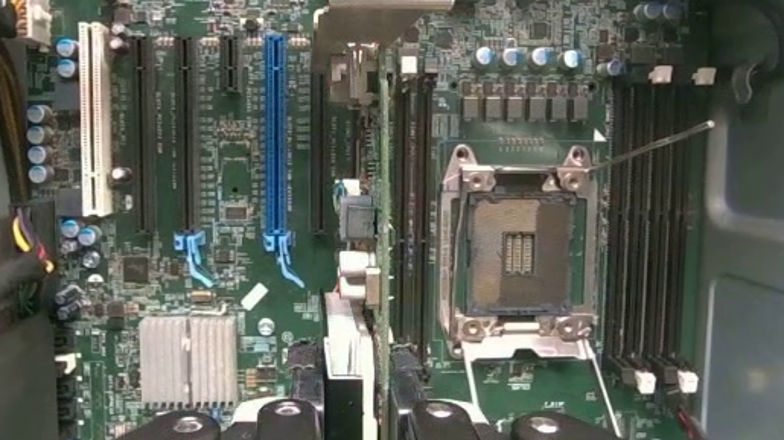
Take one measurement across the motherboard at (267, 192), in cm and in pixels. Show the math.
Actual size ≈ 26.5 cm
Edge pixels: (56, 202), (617, 176)
Apparent size = √((617 - 56)² + (202 - 176)²) = 562 px
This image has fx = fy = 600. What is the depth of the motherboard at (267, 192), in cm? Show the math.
Distance = focal length × actual size / apparent size = 600 × 26.5 / 562 = 28.3 cm
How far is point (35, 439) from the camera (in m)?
0.24
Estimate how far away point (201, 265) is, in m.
0.28
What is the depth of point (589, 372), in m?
0.29
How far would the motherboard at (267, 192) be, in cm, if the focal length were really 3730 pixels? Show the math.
Distance = focal length × actual size / apparent size = 3730 × 26.5 / 562 = 175.9 cm
